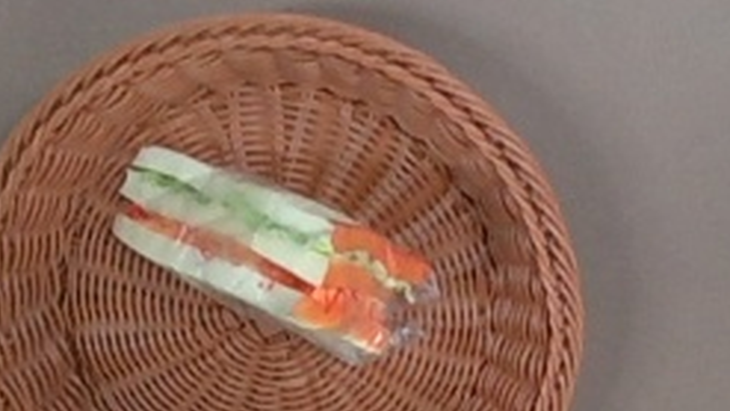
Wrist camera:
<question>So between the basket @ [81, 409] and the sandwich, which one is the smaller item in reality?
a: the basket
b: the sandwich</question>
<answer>b</answer>
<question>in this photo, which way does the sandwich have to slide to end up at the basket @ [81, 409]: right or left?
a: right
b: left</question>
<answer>b</answer>
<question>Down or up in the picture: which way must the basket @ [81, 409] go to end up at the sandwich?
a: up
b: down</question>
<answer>a</answer>
